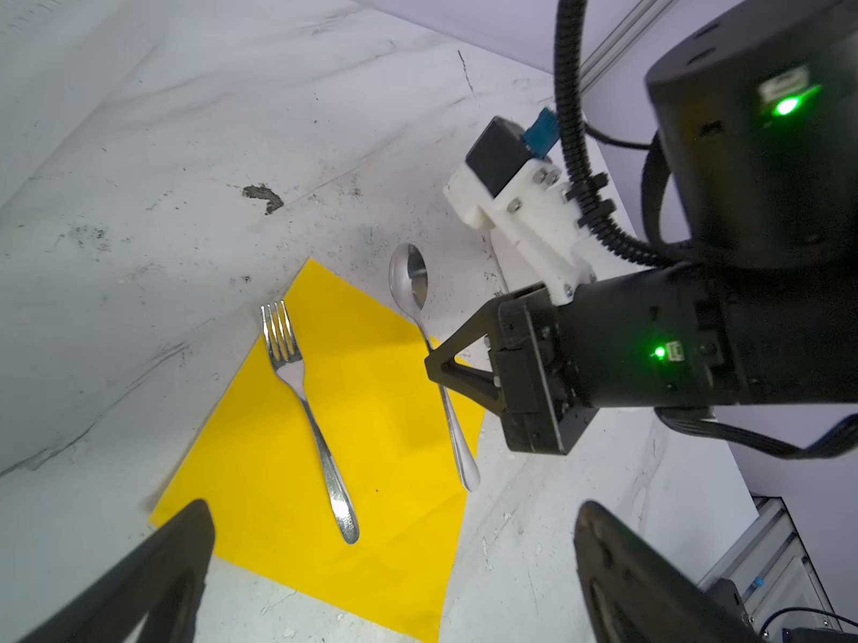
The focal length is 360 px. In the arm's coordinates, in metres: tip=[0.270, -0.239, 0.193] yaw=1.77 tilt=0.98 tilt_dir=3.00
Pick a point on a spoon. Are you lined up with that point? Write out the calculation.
Spoon: pixel (409, 277)
Spot straight below the gripper: (274, 511)
Error right in the image ≈ 0.078 m
Error up in the image ≈ 0.159 m
Image right, in the arm's axes = (cos(yaw), sin(yaw)) = (cos(1.77), sin(1.77)) = (-0.198, 0.980)
Image up, in the arm's axes = (-sin(yaw), cos(yaw)) = (-0.980, -0.198)
Move = error right · image right + error up · image up = 0.078 · (-0.198, 0.980) + 0.159 · (-0.980, -0.198) = (-0.171, 0.045) m
Target = tip + move = (0.270, -0.239) + (-0.171, 0.045) = (0.099, -0.194) m
Length of the move = √((-0.171)² + 0.045²) = 0.177 m
Lined up (within 0.02 m)? 0.177 ≥ 0.02, so no
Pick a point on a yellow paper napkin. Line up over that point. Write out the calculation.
Yellow paper napkin: pixel (252, 467)
Spot straight below the gripper: (274, 511)
Error right in the image ≈ -0.017 m
Error up in the image ≈ 0.024 m
Image right, in the arm's axes = (cos(yaw), sin(yaw)) = (cos(1.77), sin(1.77)) = (-0.198, 0.980)
Image up, in the arm's axes = (-sin(yaw), cos(yaw)) = (-0.980, -0.198)
Move = error right · image right + error up · image up = -0.017 · (-0.198, 0.980) + 0.024 · (-0.980, -0.198) = (-0.020, -0.021) m
Target = tip + move = (0.270, -0.239) + (-0.020, -0.021) = (0.250, -0.260) m
Length of the move = √((-0.020)² + (-0.021)²) = 0.029 m
Already lined up (within 0.02 m)? 0.029 ≥ 0.02, so no
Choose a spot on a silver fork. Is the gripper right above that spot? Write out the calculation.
Silver fork: pixel (280, 340)
Spot straight below the gripper: (274, 511)
Error right in the image ≈ -0.010 m
Error up in the image ≈ 0.107 m
Image right, in the arm's axes = (cos(yaw), sin(yaw)) = (cos(1.77), sin(1.77)) = (-0.198, 0.980)
Image up, in the arm's axes = (-sin(yaw), cos(yaw)) = (-0.980, -0.198)
Move = error right · image right + error up · image up = -0.010 · (-0.198, 0.980) + 0.107 · (-0.980, -0.198) = (-0.103, -0.031) m
Target = tip + move = (0.270, -0.239) + (-0.103, -0.031) = (0.167, -0.270) m
Length of the move = √((-0.103)² + (-0.031)²) = 0.108 m
Lined up (within 0.02 m)? 0.108 ≥ 0.02, so no
